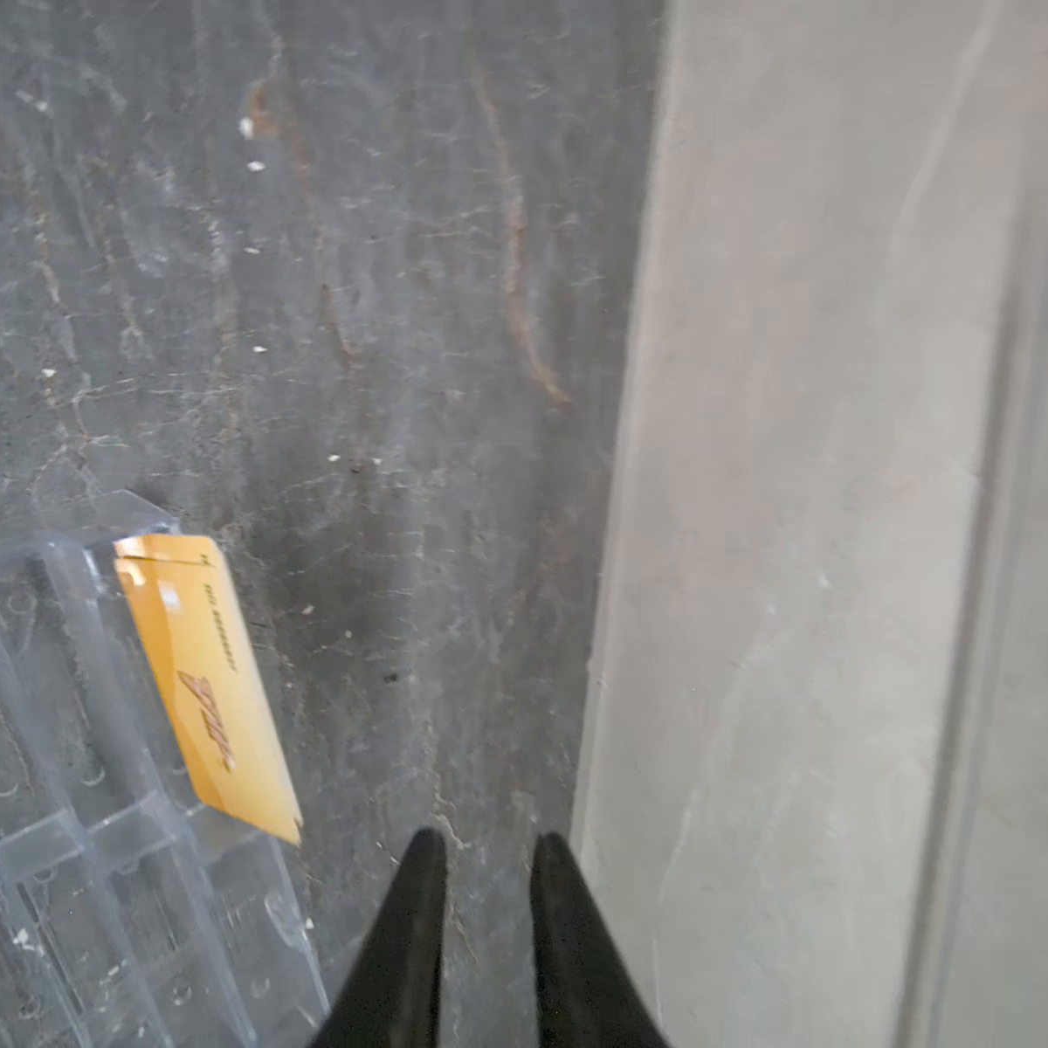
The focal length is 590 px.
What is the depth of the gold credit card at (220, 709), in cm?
16.8
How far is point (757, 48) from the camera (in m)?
0.388
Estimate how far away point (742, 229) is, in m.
0.390
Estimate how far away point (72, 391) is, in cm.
22.3
